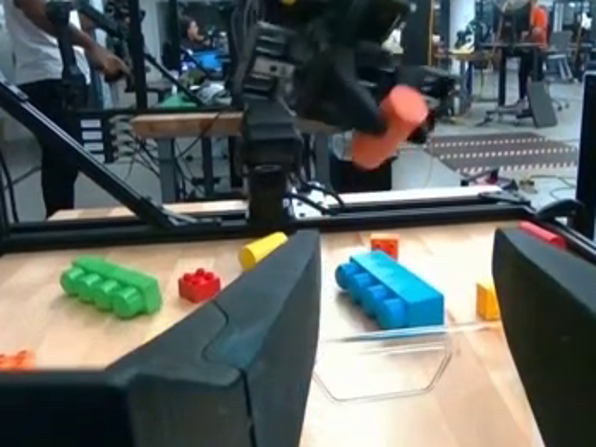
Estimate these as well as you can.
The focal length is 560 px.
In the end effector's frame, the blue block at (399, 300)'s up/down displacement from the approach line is 236 mm down.
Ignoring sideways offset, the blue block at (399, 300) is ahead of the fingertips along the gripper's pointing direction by 341 mm.
